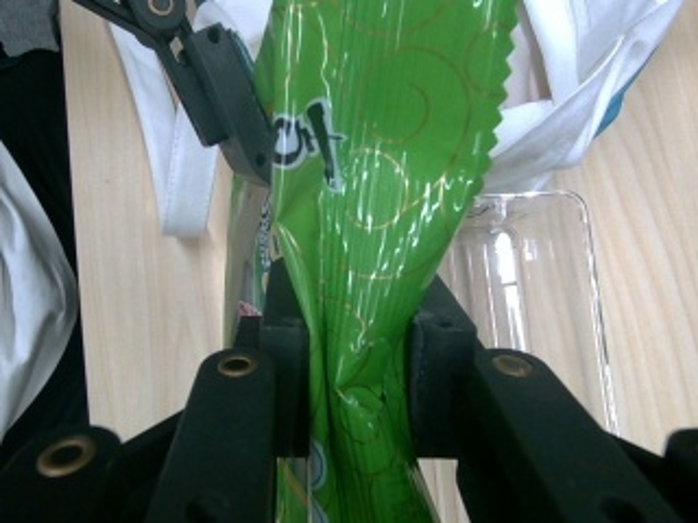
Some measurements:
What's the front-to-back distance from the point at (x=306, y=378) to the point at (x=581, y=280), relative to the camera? About 0.221 metres.
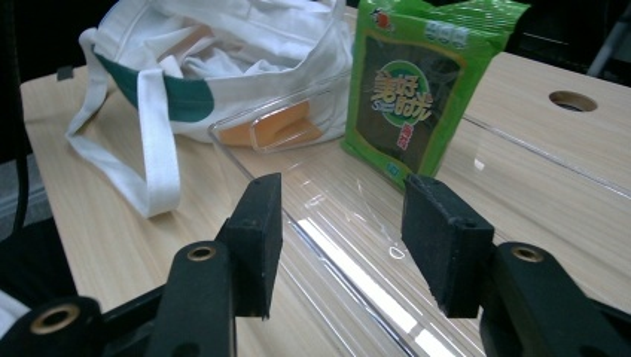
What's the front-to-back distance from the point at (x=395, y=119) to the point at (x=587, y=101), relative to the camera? About 0.129 metres.
